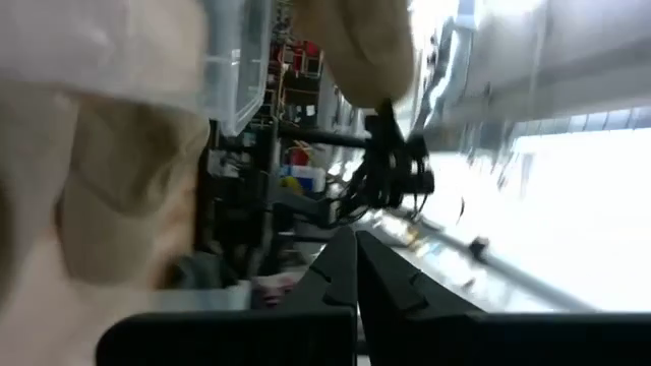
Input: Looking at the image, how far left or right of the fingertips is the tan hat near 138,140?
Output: The left/right displacement of the tan hat near 138,140 relative to the tool tip is 0.170 m to the left.
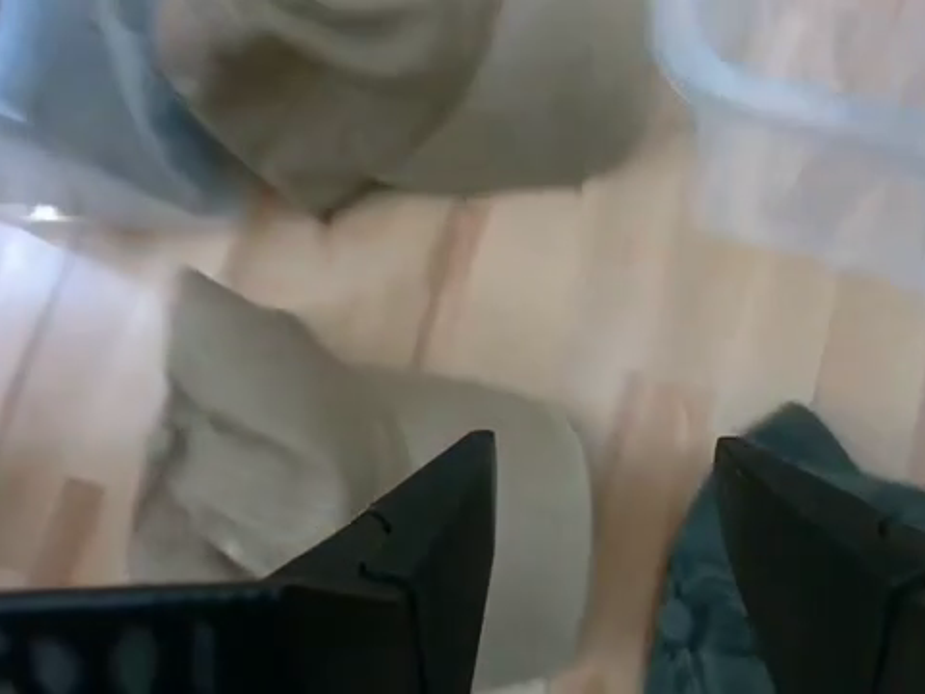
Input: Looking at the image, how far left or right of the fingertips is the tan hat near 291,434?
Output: The left/right displacement of the tan hat near 291,434 relative to the tool tip is 0.113 m to the left.
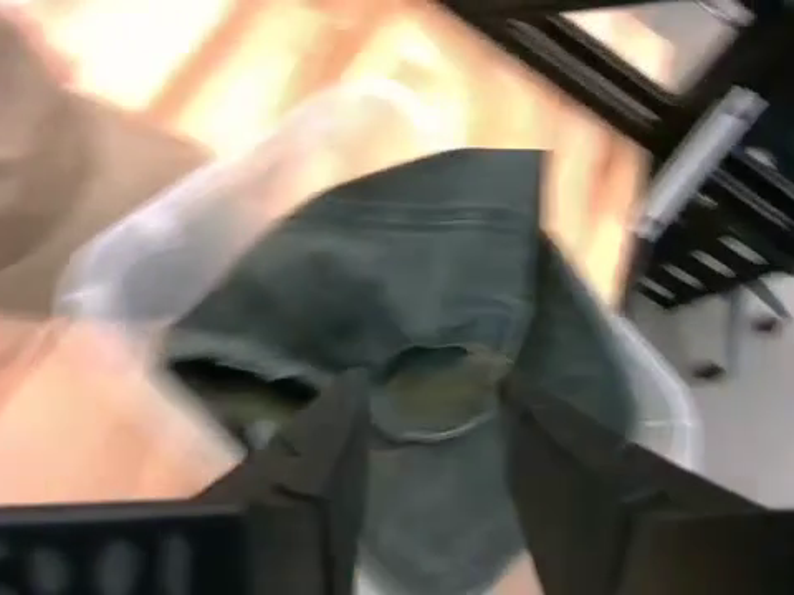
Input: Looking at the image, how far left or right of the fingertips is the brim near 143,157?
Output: The left/right displacement of the brim near 143,157 relative to the tool tip is 0.160 m to the left.
